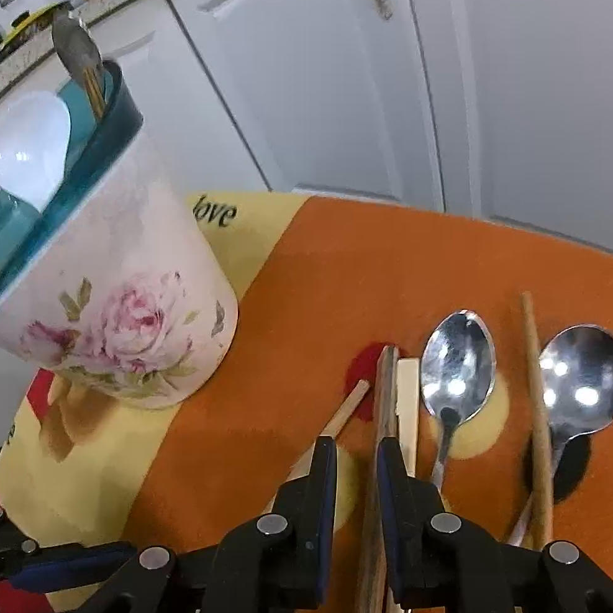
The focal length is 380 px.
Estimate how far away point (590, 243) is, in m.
0.557
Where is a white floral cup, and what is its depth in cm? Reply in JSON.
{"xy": [123, 300], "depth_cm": 12.0}
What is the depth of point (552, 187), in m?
0.508
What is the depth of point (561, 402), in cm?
12.2
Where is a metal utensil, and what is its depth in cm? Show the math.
Location: (458, 358)
Edges: (423, 399), (487, 399)
Span in pixels = 487 - 423 = 64 px
True span ≈ 2.5 cm
Distance from the camera = focal length × true span / span in pixels = 380 × 2.5 / 64 = 14.8 cm
